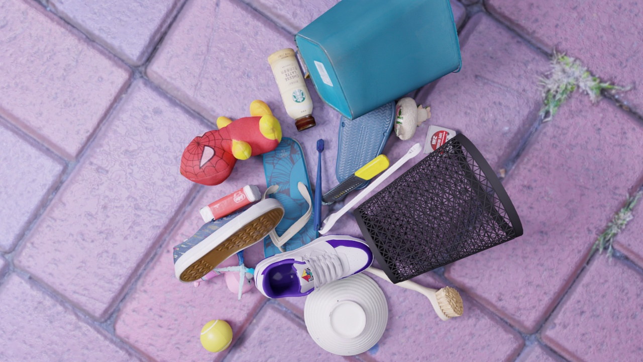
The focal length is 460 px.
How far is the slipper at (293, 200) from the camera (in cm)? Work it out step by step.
Edge pixels: (288, 137), (290, 250)
True span across the line of sight ~ 23.2 cm
Span in pixels = sqrt((290 - 288)**2 + (250 - 137)**2) = 113 px
Depth = focal length * true span / span in pixels = 460 * 23.2 / 113 = 94.4 cm
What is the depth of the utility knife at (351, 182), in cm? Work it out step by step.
Edge pixels: (322, 204), (387, 158)
True span across the line of sight ~ 16.1 cm
Span in pixels = sqrt((387 - 322)**2 + (204 - 158)**2) = 80 px
Depth = focal length * true span / span in pixels = 460 * 16.1 / 80 = 92.6 cm
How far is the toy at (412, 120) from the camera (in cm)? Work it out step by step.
Edge pixels: (407, 96), (407, 139)
True span across the line of sight ~ 8.7 cm
Span in pixels = 139 - 96 = 43 px
Depth = focal length * true span / span in pixels = 460 * 8.7 / 43 = 93.1 cm
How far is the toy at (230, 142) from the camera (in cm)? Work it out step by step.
Edge pixels: (182, 175), (274, 116)
True span across the line of sight ~ 21.6 cm
Span in pixels = sqrt((274 - 182)**2 + (175 - 116)**2) = 109 px
Depth = focal length * true span / span in pixels = 460 * 21.6 / 109 = 91.2 cm
